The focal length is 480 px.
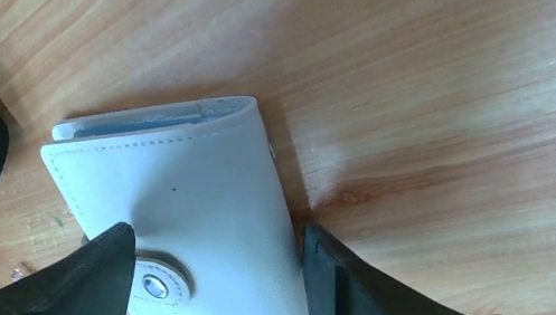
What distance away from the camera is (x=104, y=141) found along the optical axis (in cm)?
13.2

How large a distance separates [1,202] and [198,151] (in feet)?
0.406

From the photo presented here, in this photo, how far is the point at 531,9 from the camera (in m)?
0.103

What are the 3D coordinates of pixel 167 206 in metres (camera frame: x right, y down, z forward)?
(-0.032, 0.014, 0.137)

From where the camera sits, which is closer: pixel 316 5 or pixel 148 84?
pixel 316 5

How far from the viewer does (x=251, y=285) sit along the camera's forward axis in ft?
0.473

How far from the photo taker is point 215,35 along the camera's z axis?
128 millimetres

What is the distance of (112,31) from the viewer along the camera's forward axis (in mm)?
137

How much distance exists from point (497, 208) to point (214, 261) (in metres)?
0.079

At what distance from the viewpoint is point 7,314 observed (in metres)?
0.072

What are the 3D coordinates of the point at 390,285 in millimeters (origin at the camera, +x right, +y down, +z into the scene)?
(22, 25, 95)

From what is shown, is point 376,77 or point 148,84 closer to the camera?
point 376,77

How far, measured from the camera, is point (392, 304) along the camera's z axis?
3.32 inches

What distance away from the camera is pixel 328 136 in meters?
0.133

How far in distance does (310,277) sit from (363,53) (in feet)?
0.201

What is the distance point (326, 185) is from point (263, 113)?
0.091 ft

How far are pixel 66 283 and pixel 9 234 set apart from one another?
14.3cm

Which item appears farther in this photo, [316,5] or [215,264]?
[215,264]

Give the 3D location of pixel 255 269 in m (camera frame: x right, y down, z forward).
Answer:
(-0.007, 0.033, 0.142)

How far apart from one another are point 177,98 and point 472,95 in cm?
7.9

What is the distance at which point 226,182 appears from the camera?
0.130 m
